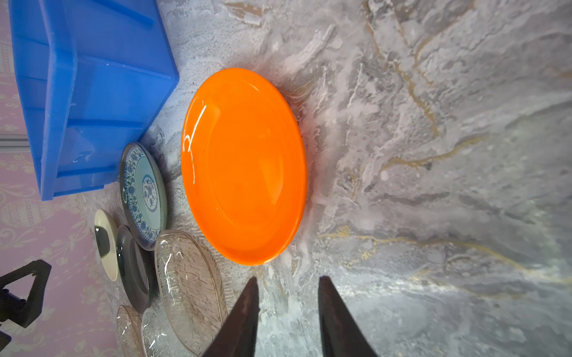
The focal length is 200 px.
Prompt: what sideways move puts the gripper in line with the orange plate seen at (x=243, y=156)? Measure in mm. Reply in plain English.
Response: Measured sideways from the fingers, the position of the orange plate seen at (x=243, y=156) is 40 millimeters left.

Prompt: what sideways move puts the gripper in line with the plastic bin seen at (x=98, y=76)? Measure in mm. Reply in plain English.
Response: Measured sideways from the fingers, the position of the plastic bin seen at (x=98, y=76) is 168 millimeters left.

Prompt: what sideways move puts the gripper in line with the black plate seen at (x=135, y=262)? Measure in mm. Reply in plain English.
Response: Measured sideways from the fingers, the position of the black plate seen at (x=135, y=262) is 278 millimeters left.

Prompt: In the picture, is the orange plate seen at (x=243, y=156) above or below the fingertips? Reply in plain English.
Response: The orange plate seen at (x=243, y=156) appears above the fingertips in the picture.

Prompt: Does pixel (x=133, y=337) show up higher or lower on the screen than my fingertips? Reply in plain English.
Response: Pixel (x=133, y=337) is lower in the image.

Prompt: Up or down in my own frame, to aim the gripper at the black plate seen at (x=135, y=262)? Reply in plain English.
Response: For pointing at the black plate seen at (x=135, y=262), the required vertical shift in the tool frame is down.

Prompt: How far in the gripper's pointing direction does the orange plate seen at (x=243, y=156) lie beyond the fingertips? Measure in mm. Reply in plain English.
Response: The orange plate seen at (x=243, y=156) lies ahead of the gripper tips, along the gripper axis, by 104 millimeters.

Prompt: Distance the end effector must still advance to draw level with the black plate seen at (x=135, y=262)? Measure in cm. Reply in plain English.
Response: Only counting the approach direction, the black plate seen at (x=135, y=262) is forward of the fingertip plane by 19.7 centimeters.

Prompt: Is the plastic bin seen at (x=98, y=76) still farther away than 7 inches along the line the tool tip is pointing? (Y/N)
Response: N.

